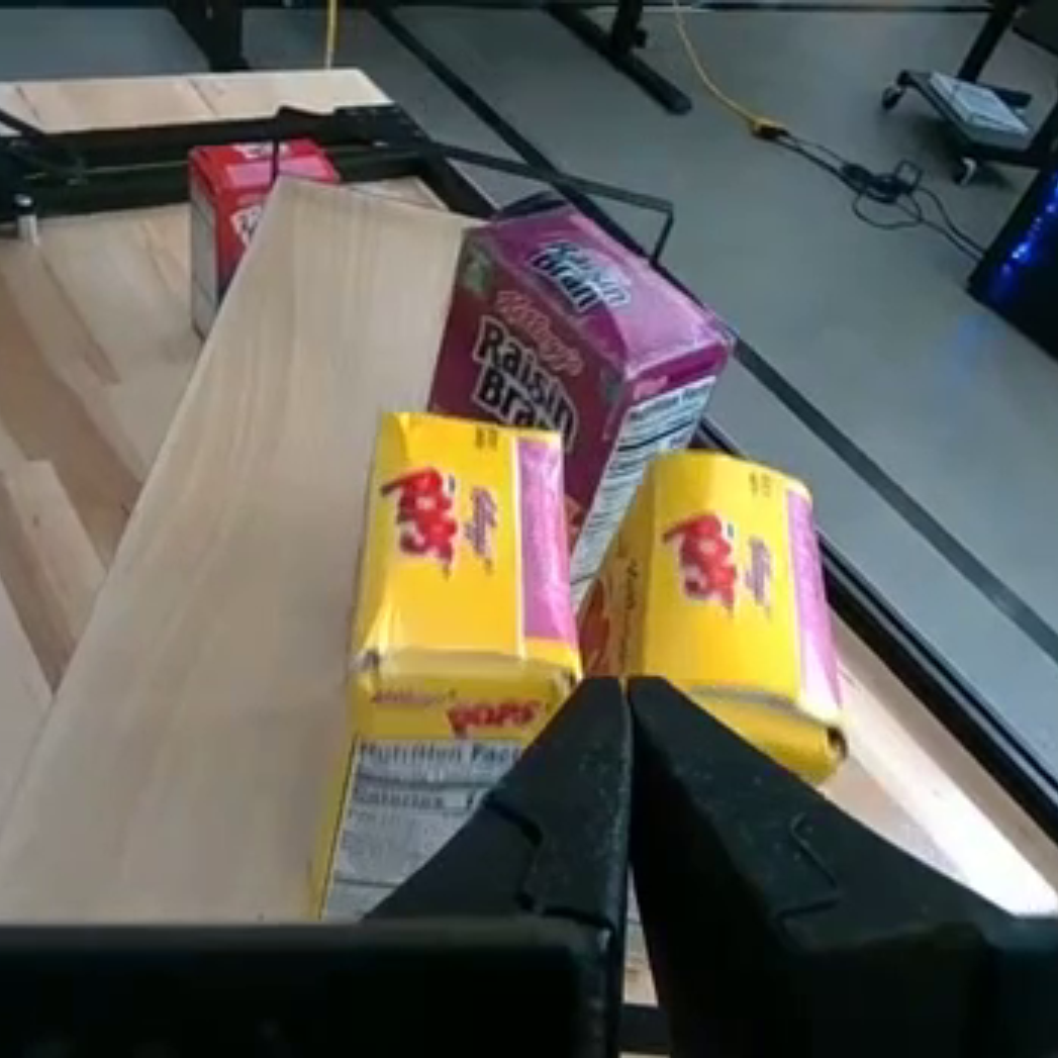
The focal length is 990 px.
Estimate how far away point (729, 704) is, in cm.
17.8
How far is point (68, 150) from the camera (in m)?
0.703
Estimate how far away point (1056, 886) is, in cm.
50.3
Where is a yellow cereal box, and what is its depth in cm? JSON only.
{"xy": [707, 616], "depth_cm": 18.9}
